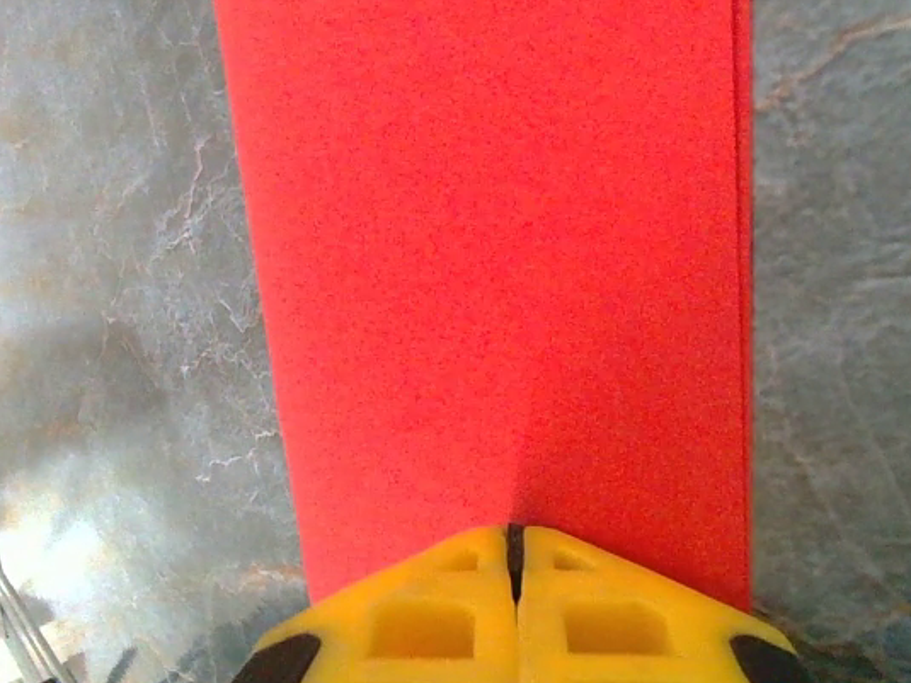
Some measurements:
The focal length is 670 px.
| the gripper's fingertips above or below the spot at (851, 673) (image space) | above |
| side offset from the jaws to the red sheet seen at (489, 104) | left 0.5 centimeters |
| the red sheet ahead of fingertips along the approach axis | 1.8 centimeters |
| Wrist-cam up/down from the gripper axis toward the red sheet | up |
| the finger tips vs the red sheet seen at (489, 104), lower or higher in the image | lower |
